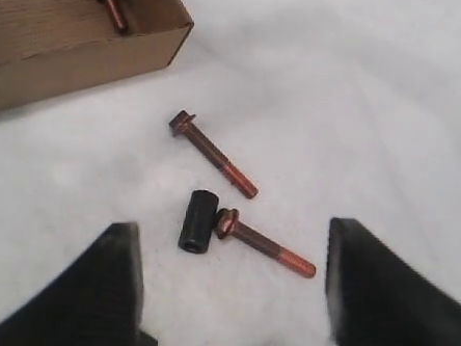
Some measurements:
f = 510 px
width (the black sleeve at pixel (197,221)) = 17 millimeters.
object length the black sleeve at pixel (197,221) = 36 millimeters.
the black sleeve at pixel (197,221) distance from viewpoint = 294 millimeters.
